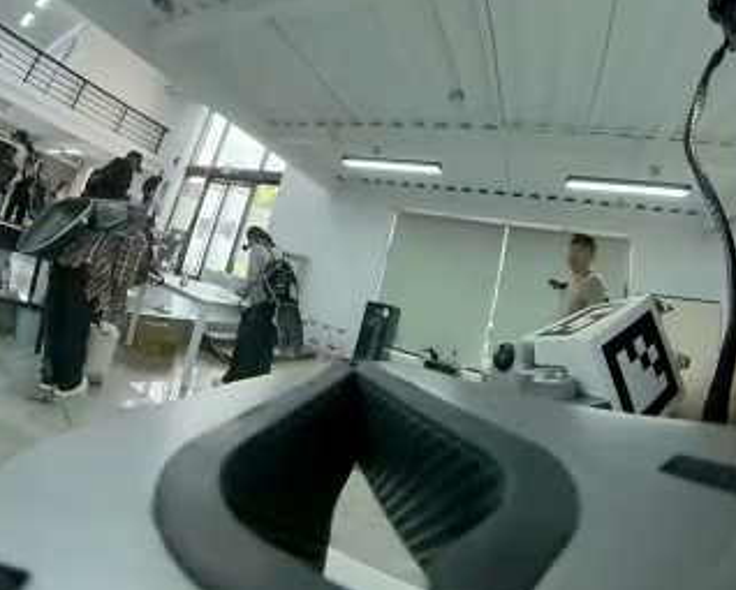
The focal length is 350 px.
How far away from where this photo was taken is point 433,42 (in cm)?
198.1

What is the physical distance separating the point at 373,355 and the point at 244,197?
3247 millimetres

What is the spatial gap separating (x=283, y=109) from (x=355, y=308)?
3127 millimetres

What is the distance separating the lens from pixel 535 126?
9.006ft

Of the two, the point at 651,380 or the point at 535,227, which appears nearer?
the point at 651,380

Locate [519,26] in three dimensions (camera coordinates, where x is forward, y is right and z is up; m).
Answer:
(1.633, 0.981, 1.585)

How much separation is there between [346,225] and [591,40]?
4.289 m

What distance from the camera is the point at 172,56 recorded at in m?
2.528

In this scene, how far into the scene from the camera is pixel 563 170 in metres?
3.488

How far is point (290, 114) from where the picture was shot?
11.895ft

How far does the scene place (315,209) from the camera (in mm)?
5630

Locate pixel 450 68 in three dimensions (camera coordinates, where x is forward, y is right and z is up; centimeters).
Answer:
(222.9, 65.6, 167.9)

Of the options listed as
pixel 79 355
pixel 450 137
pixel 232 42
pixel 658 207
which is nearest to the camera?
pixel 79 355

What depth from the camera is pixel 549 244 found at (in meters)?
4.615

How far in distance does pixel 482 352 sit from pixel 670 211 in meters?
3.239

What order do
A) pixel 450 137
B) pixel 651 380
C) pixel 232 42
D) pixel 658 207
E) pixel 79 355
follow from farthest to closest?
pixel 658 207 > pixel 450 137 > pixel 232 42 > pixel 79 355 > pixel 651 380

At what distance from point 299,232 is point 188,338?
2.704 m

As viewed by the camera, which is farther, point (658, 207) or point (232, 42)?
point (658, 207)

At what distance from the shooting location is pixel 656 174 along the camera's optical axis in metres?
3.001

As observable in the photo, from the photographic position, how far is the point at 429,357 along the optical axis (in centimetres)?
514.0

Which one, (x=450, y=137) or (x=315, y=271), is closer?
(x=450, y=137)

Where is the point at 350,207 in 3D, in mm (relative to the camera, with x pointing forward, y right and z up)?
(5416, -273, 1383)

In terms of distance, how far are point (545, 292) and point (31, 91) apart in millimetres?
10294
